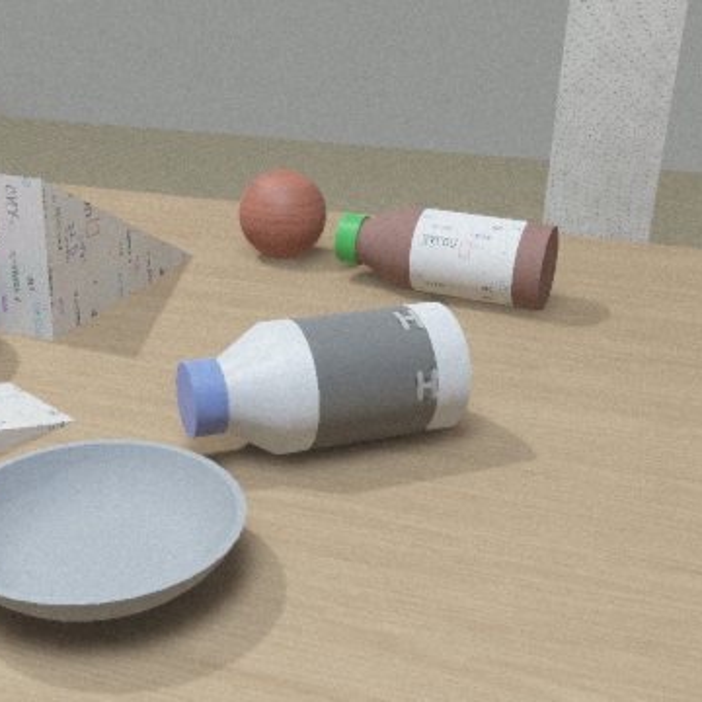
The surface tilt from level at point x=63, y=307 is 90°.
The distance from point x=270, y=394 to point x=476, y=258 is 22 cm.
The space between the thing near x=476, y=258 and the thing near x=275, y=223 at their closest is 2 cm.
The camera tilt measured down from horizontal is 23°.
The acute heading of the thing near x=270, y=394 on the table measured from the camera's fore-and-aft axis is 65°.
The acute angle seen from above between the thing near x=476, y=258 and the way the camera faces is 69°.
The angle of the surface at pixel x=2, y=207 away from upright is 0°.
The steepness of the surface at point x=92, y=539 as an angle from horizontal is 0°.
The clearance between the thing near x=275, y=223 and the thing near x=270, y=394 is 19 cm.
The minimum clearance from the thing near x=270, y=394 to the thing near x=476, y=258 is 12 cm.
